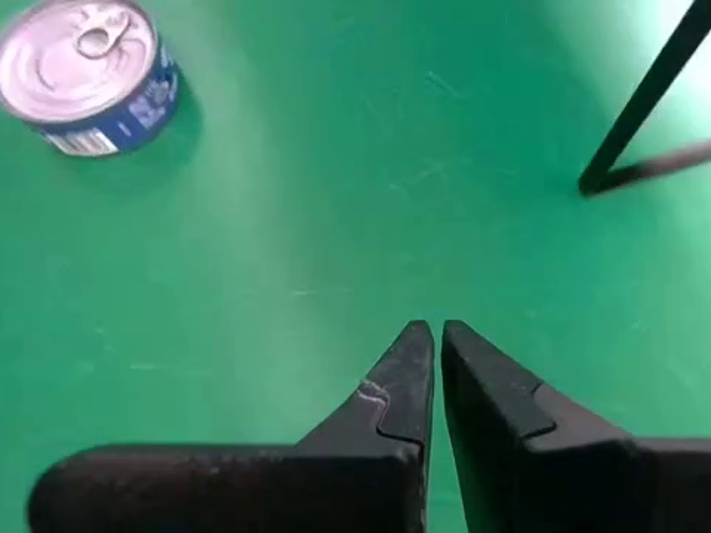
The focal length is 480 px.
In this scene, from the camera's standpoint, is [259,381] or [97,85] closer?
[259,381]

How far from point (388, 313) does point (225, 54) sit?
0.183 metres

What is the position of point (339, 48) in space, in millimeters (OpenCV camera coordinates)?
(-8, -128, 282)

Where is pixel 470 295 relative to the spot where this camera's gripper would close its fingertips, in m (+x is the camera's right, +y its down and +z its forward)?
(0.034, -0.004, 0.116)

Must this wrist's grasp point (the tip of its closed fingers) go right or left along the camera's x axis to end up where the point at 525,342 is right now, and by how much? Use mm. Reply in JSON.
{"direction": "right", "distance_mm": 57}

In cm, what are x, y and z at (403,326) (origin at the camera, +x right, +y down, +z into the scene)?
(2.3, 2.7, 22.2)

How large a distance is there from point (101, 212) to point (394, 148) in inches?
6.07

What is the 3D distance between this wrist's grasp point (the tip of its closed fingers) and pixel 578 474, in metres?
0.063

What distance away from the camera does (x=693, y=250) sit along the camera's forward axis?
21.9 cm

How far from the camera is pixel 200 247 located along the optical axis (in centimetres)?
24.6

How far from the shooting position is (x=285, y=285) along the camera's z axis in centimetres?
23.4

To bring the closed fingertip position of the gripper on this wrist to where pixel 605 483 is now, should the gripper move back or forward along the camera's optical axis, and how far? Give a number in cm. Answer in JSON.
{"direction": "back", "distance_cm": 6.8}

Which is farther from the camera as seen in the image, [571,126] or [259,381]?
[571,126]

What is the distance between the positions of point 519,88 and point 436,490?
211mm

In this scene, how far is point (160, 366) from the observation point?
22.7 centimetres

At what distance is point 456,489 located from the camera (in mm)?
196

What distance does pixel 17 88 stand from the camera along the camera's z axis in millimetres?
250

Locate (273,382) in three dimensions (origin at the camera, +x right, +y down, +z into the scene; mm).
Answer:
(-36, 52, 219)

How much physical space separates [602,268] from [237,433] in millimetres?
183

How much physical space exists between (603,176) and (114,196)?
24.7 cm

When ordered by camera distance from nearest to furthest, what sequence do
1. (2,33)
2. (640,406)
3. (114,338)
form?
(640,406) < (114,338) < (2,33)

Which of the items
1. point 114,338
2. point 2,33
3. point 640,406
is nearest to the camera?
point 640,406

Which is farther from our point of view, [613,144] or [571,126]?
[571,126]

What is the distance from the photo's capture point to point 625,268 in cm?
22.0

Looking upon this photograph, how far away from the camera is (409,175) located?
249 millimetres

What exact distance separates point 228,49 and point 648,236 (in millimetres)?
253

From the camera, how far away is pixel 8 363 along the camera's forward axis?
0.769 feet
